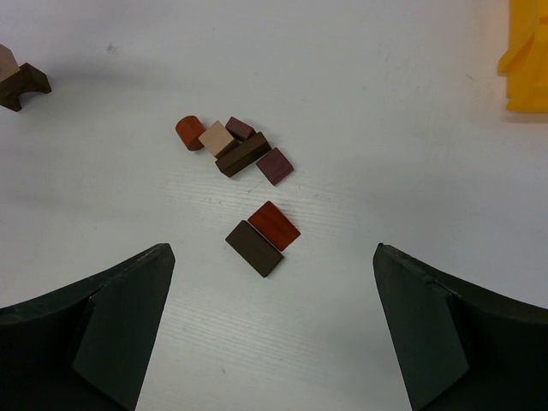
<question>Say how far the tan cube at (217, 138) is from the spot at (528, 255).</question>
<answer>33 centimetres</answer>
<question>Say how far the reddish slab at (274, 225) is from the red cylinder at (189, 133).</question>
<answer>14 centimetres</answer>
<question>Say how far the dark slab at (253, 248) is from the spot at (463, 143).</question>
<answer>24 centimetres</answer>
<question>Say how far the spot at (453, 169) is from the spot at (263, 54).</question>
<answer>25 centimetres</answer>
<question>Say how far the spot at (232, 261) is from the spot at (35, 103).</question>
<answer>35 centimetres</answer>
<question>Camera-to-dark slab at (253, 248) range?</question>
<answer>35 centimetres</answer>
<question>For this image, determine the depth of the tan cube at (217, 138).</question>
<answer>36 centimetres</answer>
